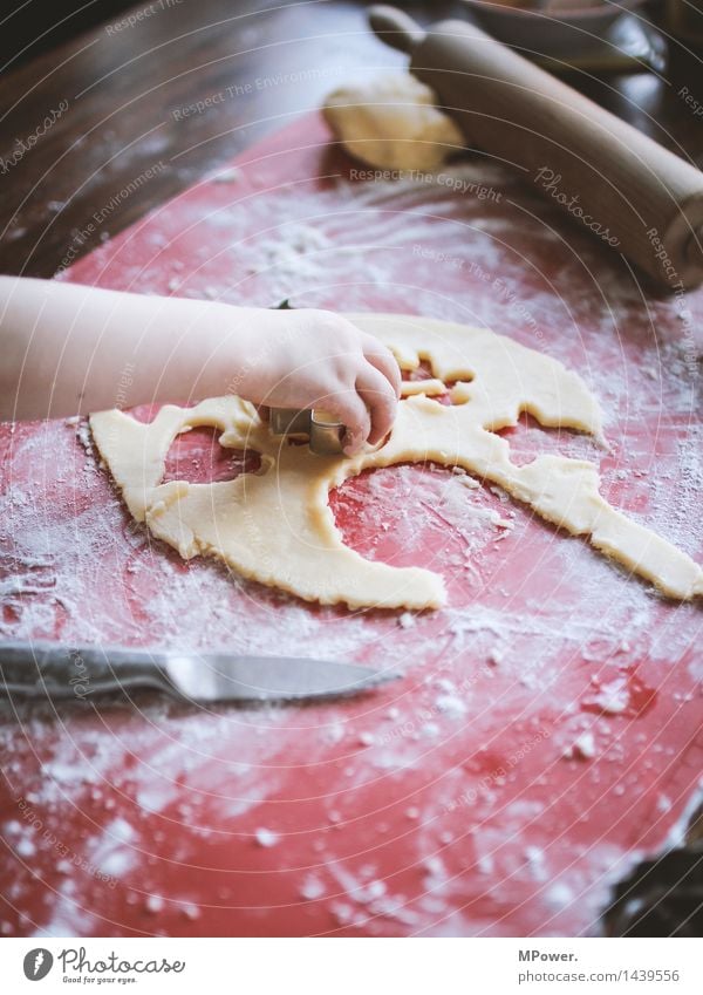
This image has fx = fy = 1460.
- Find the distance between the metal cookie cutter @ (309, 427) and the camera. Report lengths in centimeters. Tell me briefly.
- About 74 centimeters.
